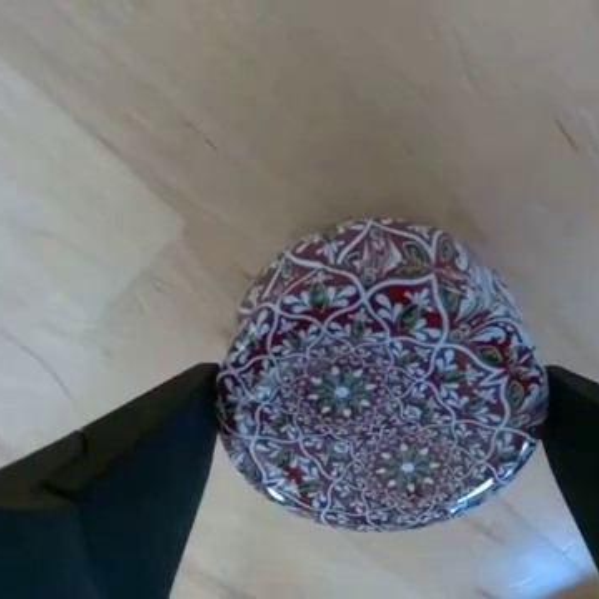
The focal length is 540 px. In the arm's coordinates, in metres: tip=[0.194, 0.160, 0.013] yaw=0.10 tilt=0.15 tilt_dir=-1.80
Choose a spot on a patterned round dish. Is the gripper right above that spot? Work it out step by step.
Patterned round dish: pixel (381, 375)
Spot straight below the gripper: (385, 388)
Error right in the picture ≈ -0.002 m
Error up in the picture ≈ 0.012 m
Picture right, in the arm's axes = (cos(yaw), sin(yaw)) = (cos(0.10), sin(0.10)) = (0.995, 0.100)
Picture up, in the arm's axes = (-sin(yaw), cos(yaw)) = (-0.100, 0.995)
Move = error right * picture right + error up * picture up = -0.002 * (0.995, 0.100) + 0.012 * (-0.100, 0.995) = (-0.003, 0.012) m
Goal = tip + move = (0.194, 0.160) + (-0.003, 0.012) = (0.191, 0.172) m
Distance to move = sqrt((-0.003)^2 + 0.012^2) = 0.012 m
Lined up (within 0.02 m)? 0.012 < 0.02, so yes
